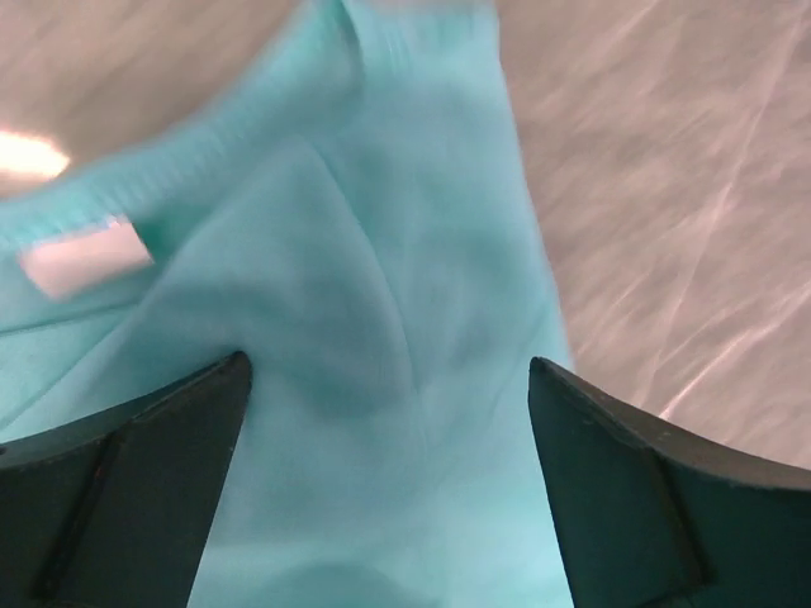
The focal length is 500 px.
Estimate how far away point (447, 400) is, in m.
0.188
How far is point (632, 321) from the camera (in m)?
0.235
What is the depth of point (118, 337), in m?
0.132
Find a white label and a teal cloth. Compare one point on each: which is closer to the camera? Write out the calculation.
White label: pixel (66, 266), depth ≈ 12.5 cm
Teal cloth: pixel (333, 221), depth ≈ 15.2 cm
Compare the depths: 12.5 < 15.2
Closer to the camera: white label
